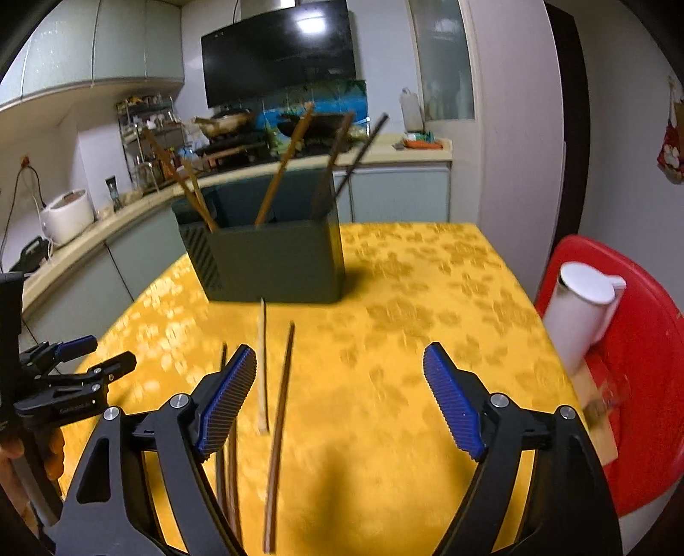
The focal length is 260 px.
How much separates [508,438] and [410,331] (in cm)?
22.9

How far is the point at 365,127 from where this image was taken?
127.5 cm

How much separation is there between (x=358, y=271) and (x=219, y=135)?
1114 millimetres

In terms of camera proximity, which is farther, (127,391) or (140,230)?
(140,230)

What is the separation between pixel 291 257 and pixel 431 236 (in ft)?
0.964

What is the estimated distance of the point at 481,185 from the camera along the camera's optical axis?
0.630 m

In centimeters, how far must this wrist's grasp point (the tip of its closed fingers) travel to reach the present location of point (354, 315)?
18.6

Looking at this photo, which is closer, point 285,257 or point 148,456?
point 148,456

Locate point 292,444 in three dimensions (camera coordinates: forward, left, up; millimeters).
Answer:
(184, 39, -134)

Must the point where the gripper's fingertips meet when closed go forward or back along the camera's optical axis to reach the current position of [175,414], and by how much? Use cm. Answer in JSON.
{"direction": "back", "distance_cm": 6.7}

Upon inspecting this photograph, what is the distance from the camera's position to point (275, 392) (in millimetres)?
231

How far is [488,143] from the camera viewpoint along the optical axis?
1.839 feet

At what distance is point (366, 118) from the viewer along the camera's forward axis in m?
1.246

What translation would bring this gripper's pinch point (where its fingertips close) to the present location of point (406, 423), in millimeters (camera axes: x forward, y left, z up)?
(61, -54, -82)

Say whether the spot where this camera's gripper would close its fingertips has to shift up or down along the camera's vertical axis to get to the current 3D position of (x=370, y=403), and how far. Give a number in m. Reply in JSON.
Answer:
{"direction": "down", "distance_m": 0.071}

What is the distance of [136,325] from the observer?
337mm

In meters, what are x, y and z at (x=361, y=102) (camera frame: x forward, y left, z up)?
(1.197, -0.120, 0.972)

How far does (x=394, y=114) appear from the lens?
4.002ft

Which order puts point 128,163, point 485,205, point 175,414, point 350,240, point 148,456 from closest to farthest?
point 175,414
point 148,456
point 350,240
point 485,205
point 128,163

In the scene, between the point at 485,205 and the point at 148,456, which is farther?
the point at 485,205

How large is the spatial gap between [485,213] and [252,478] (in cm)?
79.8

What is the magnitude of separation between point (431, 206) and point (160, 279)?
3.025 feet

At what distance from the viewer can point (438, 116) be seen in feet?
3.084

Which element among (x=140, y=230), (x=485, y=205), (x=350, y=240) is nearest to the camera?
(x=350, y=240)

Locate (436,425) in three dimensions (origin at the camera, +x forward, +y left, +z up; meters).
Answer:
(0.183, -0.079, -0.119)

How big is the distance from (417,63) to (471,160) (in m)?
0.895

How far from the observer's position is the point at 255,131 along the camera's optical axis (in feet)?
3.737
